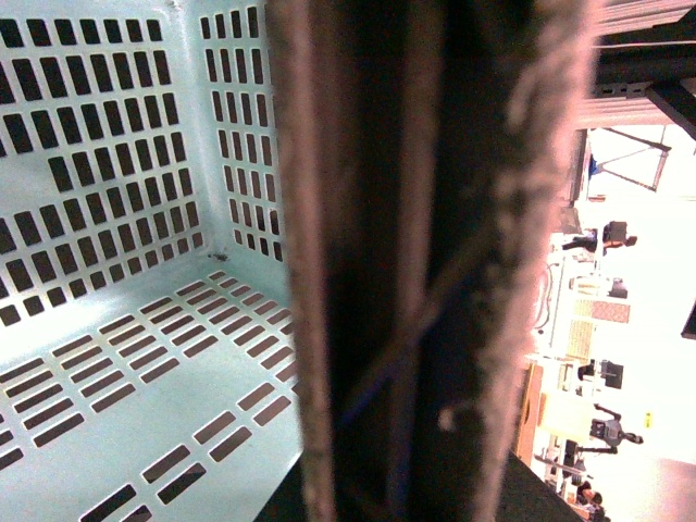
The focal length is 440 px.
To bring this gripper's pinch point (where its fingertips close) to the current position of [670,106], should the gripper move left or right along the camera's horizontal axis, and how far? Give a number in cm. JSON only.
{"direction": "right", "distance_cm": 46.4}

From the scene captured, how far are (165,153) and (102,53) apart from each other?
0.036 m

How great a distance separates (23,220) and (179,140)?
5.7cm

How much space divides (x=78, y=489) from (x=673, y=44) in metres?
0.855

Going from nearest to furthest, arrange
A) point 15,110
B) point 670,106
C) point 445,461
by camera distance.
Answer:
point 445,461 → point 15,110 → point 670,106

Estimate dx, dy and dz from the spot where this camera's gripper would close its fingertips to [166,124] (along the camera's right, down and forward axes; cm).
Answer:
(-7.4, -7.2, 5.4)

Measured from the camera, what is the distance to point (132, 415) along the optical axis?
0.410ft

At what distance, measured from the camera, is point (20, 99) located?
4.84 inches

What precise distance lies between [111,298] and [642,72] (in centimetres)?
78.6

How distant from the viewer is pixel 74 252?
0.145m

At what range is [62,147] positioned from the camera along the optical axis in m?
0.134

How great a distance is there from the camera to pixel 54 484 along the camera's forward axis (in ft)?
0.354

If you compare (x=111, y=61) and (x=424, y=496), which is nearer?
(x=424, y=496)

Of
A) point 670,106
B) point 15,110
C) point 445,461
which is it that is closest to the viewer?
point 445,461

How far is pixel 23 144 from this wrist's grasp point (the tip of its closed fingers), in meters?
0.122

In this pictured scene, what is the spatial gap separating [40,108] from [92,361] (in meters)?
0.080

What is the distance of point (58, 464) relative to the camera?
112 mm

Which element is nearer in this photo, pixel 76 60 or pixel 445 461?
pixel 445 461

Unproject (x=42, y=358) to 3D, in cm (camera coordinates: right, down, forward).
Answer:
(-10.0, 3.0, 14.2)

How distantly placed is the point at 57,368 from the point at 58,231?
4.4cm

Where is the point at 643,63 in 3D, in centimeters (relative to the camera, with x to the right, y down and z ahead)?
(44.7, -30.6, 65.0)

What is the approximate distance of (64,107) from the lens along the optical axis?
5.16 inches

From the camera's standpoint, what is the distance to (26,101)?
124mm

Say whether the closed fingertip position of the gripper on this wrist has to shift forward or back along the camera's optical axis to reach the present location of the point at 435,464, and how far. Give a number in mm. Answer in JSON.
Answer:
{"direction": "back", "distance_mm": 42}

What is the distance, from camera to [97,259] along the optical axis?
151 mm

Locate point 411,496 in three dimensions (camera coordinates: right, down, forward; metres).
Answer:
(0.009, 0.034, 0.063)

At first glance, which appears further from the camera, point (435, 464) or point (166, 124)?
point (166, 124)
